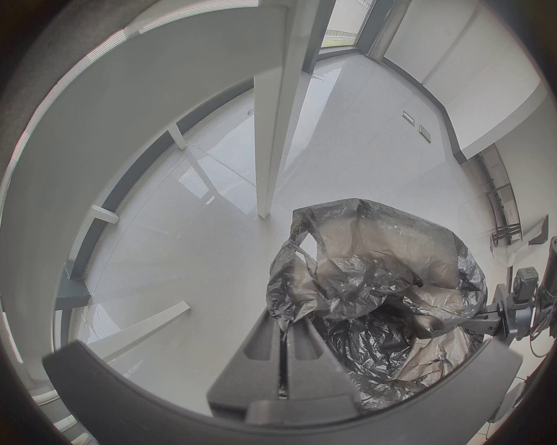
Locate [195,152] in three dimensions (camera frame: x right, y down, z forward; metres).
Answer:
(-0.280, -0.241, 0.436)

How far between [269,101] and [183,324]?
0.497m

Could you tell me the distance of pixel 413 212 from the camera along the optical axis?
0.507 metres

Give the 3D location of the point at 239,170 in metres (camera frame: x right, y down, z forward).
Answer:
(-0.120, -0.165, 0.439)

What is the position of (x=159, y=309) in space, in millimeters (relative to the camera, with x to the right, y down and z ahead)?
(-332, 239, 314)

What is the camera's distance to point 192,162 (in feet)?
1.397

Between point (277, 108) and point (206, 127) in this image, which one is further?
point (206, 127)

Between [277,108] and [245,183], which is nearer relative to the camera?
[277,108]

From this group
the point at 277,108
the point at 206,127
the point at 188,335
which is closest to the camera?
the point at 277,108

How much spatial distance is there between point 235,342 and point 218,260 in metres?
0.229

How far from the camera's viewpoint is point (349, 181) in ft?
1.580

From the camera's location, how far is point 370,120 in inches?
23.45

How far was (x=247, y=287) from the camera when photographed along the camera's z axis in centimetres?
36.5

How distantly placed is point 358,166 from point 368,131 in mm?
255

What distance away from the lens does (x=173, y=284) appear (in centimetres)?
33.8

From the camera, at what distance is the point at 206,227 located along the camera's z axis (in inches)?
15.20

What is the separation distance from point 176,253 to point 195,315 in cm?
17.3

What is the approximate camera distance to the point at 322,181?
1.530 ft

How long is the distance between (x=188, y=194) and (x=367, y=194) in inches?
23.00

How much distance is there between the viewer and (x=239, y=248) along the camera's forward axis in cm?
38.6

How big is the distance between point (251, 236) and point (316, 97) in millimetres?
721

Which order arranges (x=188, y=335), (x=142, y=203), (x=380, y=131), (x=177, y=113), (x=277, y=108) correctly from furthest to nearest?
(x=380, y=131), (x=142, y=203), (x=188, y=335), (x=277, y=108), (x=177, y=113)

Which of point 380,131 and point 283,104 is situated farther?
point 380,131
